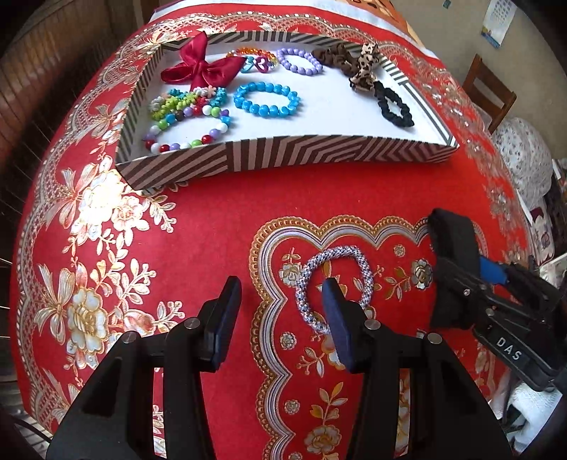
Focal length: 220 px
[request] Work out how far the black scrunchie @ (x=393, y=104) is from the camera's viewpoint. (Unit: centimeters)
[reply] 23
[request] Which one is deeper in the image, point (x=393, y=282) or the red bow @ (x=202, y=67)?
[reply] red bow @ (x=202, y=67)
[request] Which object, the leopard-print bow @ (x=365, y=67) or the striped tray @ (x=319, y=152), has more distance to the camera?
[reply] leopard-print bow
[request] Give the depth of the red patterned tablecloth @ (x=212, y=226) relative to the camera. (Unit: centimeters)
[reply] 15
